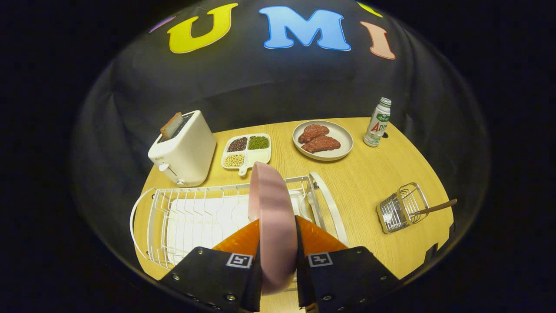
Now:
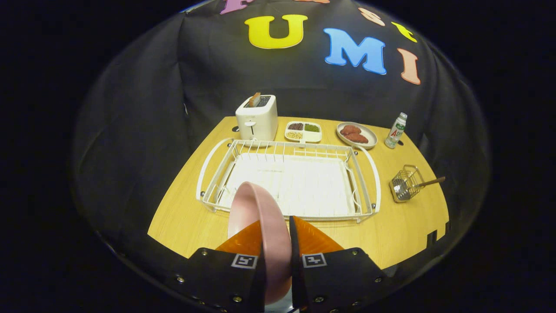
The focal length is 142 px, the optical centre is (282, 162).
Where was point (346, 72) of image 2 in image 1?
[296, 55]
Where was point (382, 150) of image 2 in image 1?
[361, 153]
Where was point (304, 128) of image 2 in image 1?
[248, 144]
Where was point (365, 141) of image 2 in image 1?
[336, 145]
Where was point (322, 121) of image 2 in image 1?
[274, 127]
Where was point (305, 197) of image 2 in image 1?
hidden
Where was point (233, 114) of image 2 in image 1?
hidden
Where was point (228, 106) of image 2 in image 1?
hidden
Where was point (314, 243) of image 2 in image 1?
on the gripper
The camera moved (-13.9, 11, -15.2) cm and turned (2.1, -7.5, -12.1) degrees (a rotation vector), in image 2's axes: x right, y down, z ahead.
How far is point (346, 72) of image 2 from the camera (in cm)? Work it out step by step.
In image 1: (296, 55)
Lens distortion: too large to triangulate
Depth ≈ 54.4 cm
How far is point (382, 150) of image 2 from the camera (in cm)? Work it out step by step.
In image 1: (361, 153)
Lens distortion: too large to triangulate
Depth ≈ 53.6 cm
